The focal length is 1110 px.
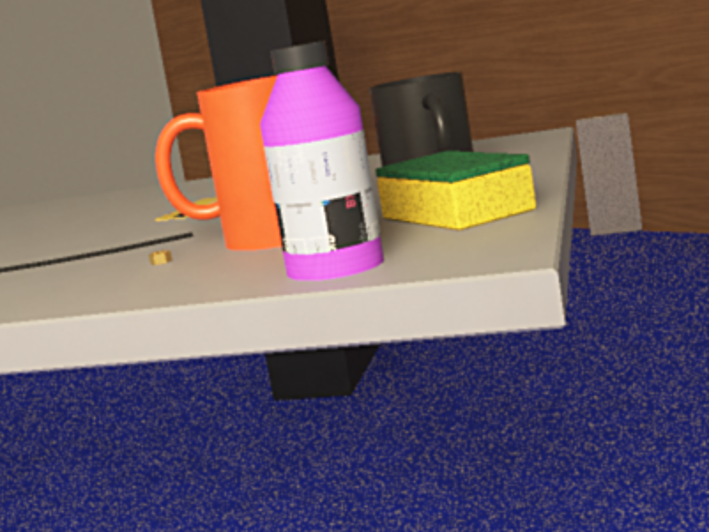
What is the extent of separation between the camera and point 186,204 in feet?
2.406

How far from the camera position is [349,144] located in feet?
1.937

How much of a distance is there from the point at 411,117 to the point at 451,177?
0.165 meters

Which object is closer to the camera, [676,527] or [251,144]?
[251,144]

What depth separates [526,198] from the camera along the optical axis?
686 millimetres

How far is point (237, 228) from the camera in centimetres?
71.4

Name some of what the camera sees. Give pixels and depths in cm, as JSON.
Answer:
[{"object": "bottle", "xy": [319, 170], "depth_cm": 58.6}, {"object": "sponge", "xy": [457, 190], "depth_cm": 66.2}, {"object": "mug", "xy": [421, 117], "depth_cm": 81.3}]

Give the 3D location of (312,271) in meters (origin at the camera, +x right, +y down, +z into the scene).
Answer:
(-0.023, 0.003, 0.600)

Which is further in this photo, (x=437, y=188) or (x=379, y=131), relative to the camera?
(x=379, y=131)

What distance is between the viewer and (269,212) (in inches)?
27.76

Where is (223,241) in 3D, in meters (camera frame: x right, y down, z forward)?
(-0.090, -0.017, 0.761)

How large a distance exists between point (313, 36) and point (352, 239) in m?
2.266

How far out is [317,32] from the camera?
9.281 ft

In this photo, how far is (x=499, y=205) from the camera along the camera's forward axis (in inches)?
26.68

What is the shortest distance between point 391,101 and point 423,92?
2.4 centimetres

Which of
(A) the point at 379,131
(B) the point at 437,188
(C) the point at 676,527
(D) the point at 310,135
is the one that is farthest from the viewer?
(C) the point at 676,527

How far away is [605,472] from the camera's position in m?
2.146

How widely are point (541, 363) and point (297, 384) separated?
60.1 cm
